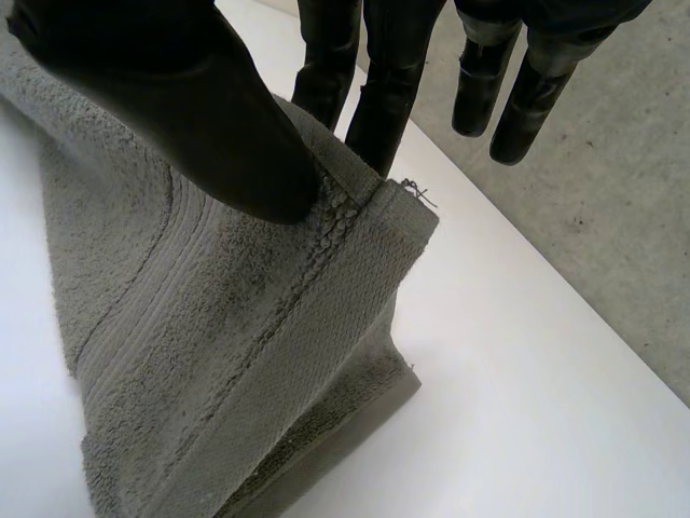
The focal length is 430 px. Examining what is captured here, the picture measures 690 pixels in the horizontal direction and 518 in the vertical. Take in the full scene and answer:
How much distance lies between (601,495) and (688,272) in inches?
13.80

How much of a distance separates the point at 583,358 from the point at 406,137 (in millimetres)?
459

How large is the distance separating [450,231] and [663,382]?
0.364 metres

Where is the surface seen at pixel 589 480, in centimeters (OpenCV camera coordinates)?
(22.6, 20.5, 38.3)

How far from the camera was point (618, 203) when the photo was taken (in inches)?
24.08

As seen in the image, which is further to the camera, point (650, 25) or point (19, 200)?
point (650, 25)

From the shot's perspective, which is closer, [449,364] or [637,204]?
[449,364]

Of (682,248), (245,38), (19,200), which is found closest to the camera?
(19,200)

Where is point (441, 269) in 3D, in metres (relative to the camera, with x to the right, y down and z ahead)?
(0.120, 0.017, 0.511)

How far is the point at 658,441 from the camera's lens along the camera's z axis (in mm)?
475

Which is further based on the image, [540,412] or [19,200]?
[540,412]

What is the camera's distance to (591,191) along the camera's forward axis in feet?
2.087

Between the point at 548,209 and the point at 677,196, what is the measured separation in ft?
0.549

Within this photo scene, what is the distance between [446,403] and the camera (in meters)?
0.376

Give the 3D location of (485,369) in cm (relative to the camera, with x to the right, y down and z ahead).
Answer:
(14.6, 11.5, 42.8)

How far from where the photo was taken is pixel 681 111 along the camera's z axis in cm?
55.3

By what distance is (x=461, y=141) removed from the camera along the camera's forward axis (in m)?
0.785

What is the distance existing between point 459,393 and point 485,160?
492mm

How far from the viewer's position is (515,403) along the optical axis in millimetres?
412

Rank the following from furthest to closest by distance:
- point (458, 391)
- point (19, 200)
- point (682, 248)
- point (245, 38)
point (245, 38), point (682, 248), point (458, 391), point (19, 200)

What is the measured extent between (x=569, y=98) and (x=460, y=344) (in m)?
0.456

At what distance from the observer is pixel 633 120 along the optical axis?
59.2 centimetres

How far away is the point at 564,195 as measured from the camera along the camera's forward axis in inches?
26.16
